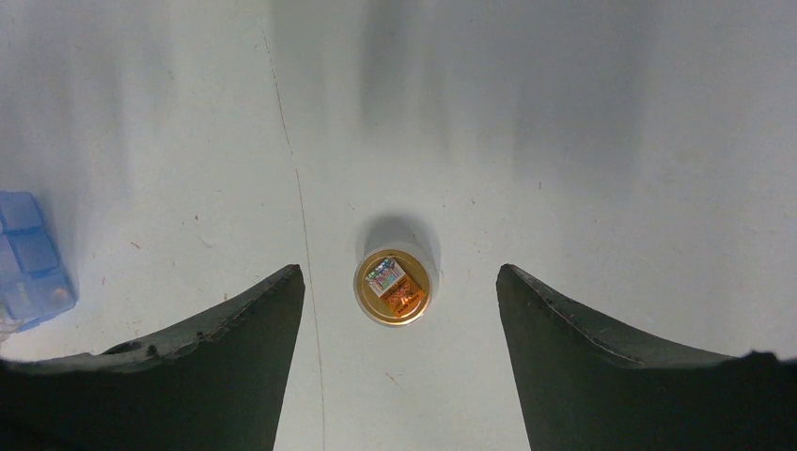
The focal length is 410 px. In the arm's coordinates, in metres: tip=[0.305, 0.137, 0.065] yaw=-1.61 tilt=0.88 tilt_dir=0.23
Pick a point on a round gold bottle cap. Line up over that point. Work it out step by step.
Round gold bottle cap: pixel (394, 314)
Going straight down, the gripper lands at: (431, 258)
Offset right in the image: about -0.015 m
Offset up in the image: about -0.027 m
Image right, in the arm's axes = (cos(yaw), sin(yaw)) = (cos(-1.61), sin(-1.61)) = (-0.039, -0.999)
Image up, in the arm's axes = (-sin(yaw), cos(yaw)) = (0.999, -0.039)
Move = offset right * image right + offset up * image up = -0.015 * (-0.039, -0.999) + (-0.027) * (0.999, -0.039) = (-0.026, 0.016) m
Goal = tip + move = (0.305, 0.137) + (-0.026, 0.016) = (0.279, 0.153) m
Length of the move = sqrt((-0.026)^2 + 0.016^2) = 0.031 m
Already lined up (within 0.02 m)? 0.031 >= 0.02, so no
